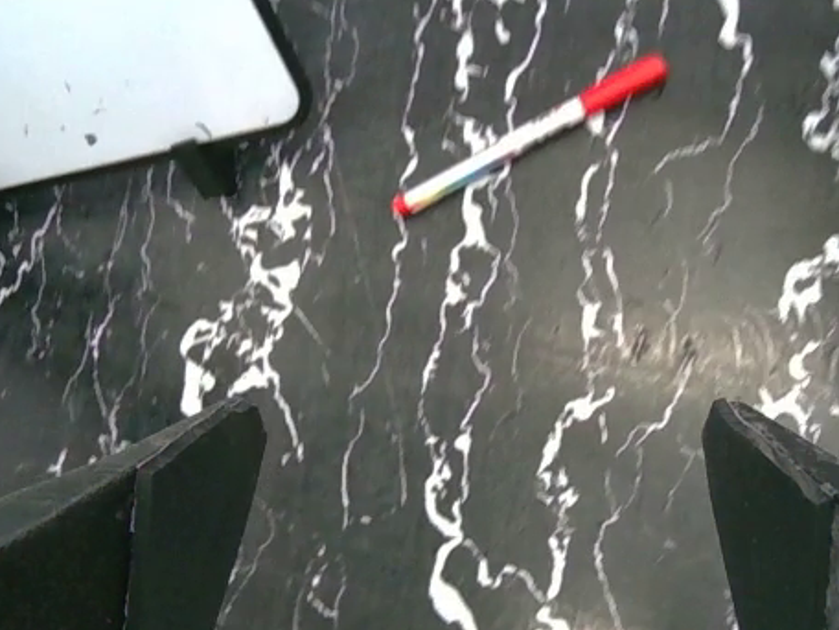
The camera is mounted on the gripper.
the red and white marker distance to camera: 36.2 cm
